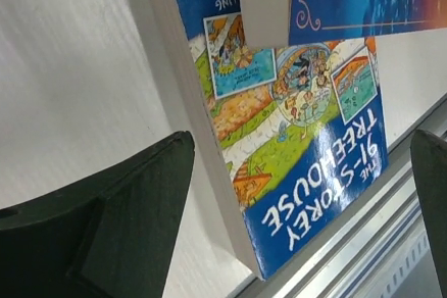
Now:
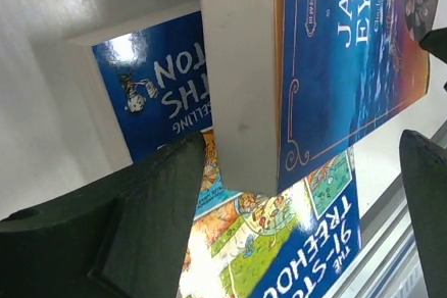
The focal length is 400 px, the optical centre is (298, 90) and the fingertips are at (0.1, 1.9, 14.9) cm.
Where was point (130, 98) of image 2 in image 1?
out of view
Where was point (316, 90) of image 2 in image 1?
out of view
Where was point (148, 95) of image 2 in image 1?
out of view
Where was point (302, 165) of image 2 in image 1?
[313, 30]
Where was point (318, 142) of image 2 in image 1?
[330, 16]
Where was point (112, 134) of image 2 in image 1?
[167, 4]
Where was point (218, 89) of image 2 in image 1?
out of view
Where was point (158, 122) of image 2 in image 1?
out of view
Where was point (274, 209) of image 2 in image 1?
[304, 103]
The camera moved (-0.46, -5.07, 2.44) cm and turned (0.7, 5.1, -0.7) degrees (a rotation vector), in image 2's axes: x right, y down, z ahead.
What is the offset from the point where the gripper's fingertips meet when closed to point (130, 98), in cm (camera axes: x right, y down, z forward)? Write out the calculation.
Same point in image 1: out of view, so can't triangulate
Depth: about 13.4 cm
Right of the camera = (x - centre x) * depth / focal length = (130 - 298) * 13.4 / 400 = -5.6 cm
Down from the camera = (y - centre y) * depth / focal length = (98 - 90) * 13.4 / 400 = 0.3 cm
Offset = (right, down, depth) - fingertips = (-5.6, 0.3, 13.4) - (0.1, 1.9, 14.9) = (-5.7, -1.6, -1.5) cm
Between the fingers? no
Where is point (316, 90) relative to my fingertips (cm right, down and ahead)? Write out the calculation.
Same point in image 1: out of view, so can't triangulate
Depth: about 14.9 cm
Right of the camera = (x - centre x) * depth / focal length = (316 - 298) * 14.9 / 400 = 0.7 cm
Down from the camera = (y - centre y) * depth / focal length = (90 - 90) * 14.9 / 400 = 0.0 cm
Offset = (right, down, depth) - fingertips = (0.7, 0.0, 14.9) - (0.1, 1.9, 14.9) = (0.6, -1.9, 0.0) cm
Between the fingers? maybe
